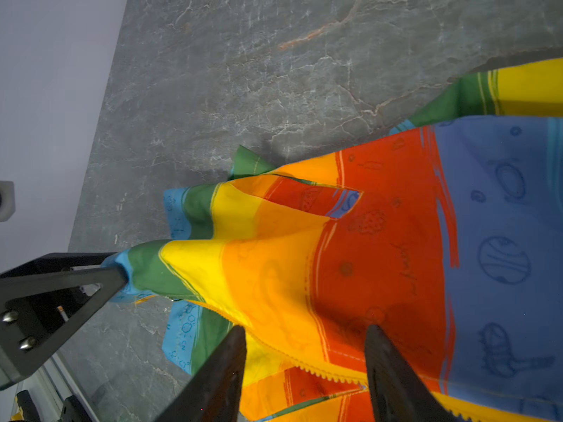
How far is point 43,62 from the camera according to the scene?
1.508 ft

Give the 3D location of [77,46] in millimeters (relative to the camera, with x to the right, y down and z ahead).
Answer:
(-382, -292, 480)

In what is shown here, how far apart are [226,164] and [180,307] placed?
158 mm

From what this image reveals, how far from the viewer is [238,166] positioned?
0.23 metres

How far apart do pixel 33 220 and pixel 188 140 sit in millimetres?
374

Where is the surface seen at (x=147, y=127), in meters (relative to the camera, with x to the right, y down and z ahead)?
(-0.205, -0.122, 0.388)

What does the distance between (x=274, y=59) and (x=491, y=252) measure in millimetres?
255

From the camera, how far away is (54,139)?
1.581 ft

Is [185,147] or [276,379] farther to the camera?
[185,147]

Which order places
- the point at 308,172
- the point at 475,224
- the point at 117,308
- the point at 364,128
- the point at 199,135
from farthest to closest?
the point at 117,308 > the point at 199,135 > the point at 364,128 > the point at 308,172 > the point at 475,224

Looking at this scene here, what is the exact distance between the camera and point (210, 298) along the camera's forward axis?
0.555 ft

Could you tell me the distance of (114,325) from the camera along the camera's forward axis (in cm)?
38.4

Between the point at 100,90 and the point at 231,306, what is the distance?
53.9 centimetres

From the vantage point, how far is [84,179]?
50.4 centimetres

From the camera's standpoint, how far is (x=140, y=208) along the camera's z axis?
375 millimetres

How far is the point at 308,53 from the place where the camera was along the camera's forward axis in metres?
0.23

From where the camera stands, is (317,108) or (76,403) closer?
(317,108)
